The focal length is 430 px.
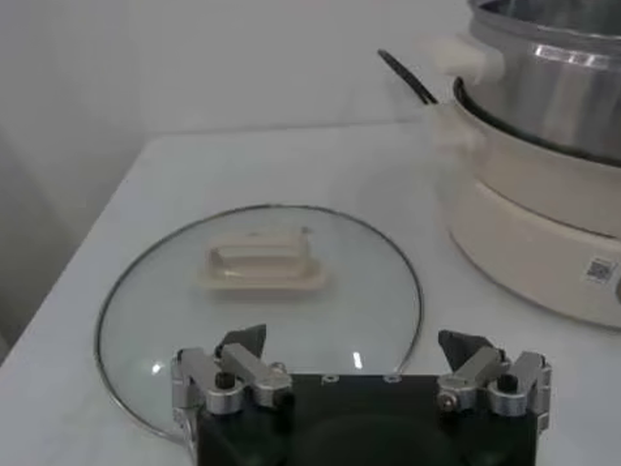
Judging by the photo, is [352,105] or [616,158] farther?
[352,105]

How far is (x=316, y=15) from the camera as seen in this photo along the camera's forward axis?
0.581 metres

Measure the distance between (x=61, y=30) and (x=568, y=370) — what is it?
70.5cm

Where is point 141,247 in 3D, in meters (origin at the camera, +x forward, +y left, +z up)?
(0.465, 0.179, -0.015)

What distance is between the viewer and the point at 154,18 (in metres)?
0.581

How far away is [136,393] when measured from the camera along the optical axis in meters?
0.322

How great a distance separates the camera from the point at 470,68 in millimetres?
296

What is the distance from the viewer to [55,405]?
0.324 metres

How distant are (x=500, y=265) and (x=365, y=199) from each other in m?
0.191

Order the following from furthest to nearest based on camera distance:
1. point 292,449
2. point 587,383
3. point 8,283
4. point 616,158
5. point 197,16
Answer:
point 8,283, point 197,16, point 587,383, point 616,158, point 292,449

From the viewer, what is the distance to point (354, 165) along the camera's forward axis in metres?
0.575

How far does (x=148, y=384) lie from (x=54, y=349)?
0.102 metres

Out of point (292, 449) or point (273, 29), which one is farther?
point (273, 29)

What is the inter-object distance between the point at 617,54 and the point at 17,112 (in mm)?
742

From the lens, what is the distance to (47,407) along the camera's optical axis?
1.057 feet

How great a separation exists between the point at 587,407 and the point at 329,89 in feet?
1.691

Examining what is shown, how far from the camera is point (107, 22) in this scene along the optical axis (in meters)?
0.583

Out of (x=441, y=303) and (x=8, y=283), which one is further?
(x=8, y=283)

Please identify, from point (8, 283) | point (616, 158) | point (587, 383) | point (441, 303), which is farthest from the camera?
point (8, 283)

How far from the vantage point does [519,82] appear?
0.926ft

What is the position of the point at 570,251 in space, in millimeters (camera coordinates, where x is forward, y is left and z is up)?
(308, -194, -14)

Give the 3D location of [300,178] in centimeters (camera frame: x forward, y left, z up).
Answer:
(55.4, 1.2, 7.0)

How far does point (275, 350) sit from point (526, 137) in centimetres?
24.5
